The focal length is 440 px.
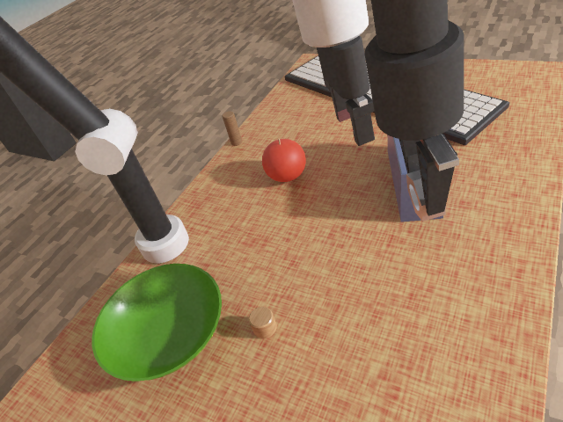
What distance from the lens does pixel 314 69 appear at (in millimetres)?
947

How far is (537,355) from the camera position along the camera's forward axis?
0.44 m

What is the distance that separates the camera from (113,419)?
1.574ft

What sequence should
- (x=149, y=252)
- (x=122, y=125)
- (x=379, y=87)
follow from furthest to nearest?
1. (x=149, y=252)
2. (x=122, y=125)
3. (x=379, y=87)

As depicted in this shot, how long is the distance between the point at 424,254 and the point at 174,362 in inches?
13.19

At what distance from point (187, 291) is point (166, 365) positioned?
9.9cm

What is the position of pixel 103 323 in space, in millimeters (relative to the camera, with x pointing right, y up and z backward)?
(-219, -139, -535)

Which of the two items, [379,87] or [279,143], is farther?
[279,143]

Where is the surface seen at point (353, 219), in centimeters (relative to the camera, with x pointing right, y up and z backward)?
(10.3, -1.2, -62.8)

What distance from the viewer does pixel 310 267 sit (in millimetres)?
579

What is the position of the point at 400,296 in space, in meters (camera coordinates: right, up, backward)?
(0.143, -0.103, -0.522)

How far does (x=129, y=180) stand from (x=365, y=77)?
31.2cm

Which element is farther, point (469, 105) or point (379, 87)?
point (469, 105)

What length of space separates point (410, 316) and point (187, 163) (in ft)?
6.29

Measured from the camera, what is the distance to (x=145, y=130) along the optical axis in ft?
8.55

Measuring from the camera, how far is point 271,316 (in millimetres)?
505

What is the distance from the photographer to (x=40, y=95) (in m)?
0.46

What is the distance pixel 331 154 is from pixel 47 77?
1.444 ft

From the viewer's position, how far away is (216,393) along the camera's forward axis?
1.571 ft

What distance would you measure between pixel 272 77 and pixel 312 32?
2.48 m

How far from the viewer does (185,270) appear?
57.2cm

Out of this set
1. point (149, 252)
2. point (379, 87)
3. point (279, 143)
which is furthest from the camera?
point (279, 143)
